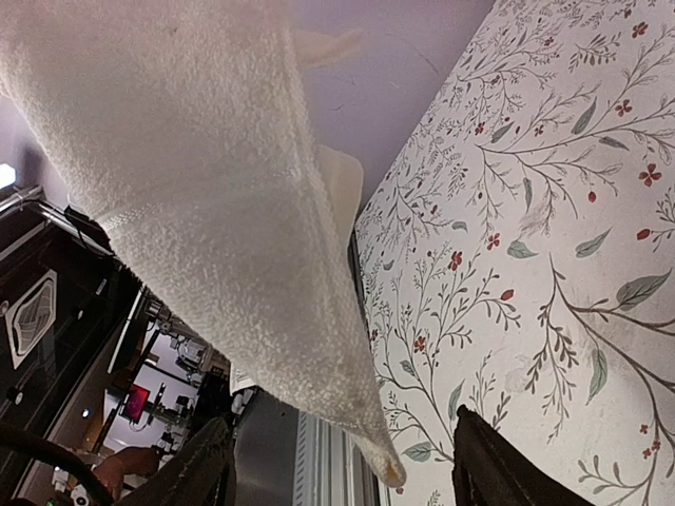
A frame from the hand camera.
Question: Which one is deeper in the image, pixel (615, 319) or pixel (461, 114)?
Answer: pixel (461, 114)

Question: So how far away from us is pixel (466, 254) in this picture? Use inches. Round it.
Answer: 11

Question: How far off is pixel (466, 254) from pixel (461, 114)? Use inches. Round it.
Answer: 9

